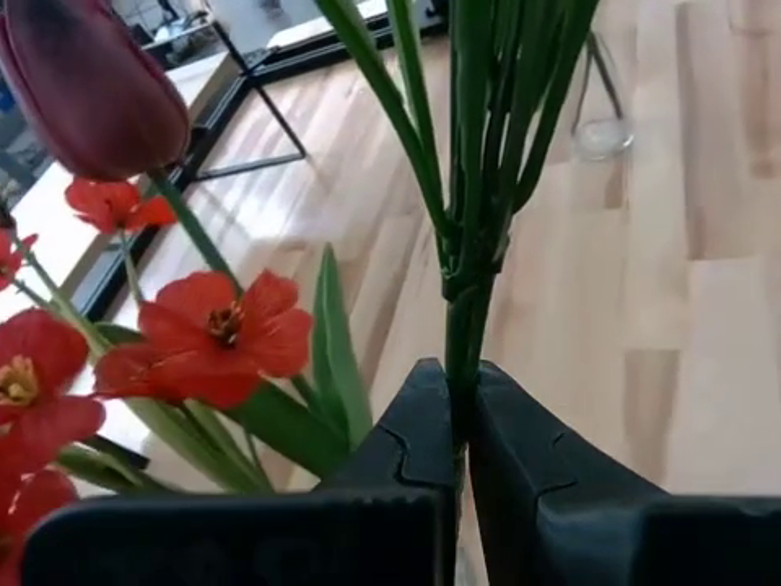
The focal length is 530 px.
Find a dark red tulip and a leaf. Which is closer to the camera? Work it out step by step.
Dark red tulip: pixel (98, 98), depth ≈ 12.1 cm
Leaf: pixel (272, 414), depth ≈ 15.1 cm
Compare the depths: 12.1 < 15.1
Answer: dark red tulip
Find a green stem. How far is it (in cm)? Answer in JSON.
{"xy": [171, 194], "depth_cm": 14.2}
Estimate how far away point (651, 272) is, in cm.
36.4
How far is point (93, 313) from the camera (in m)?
0.621
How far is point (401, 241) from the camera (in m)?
0.491
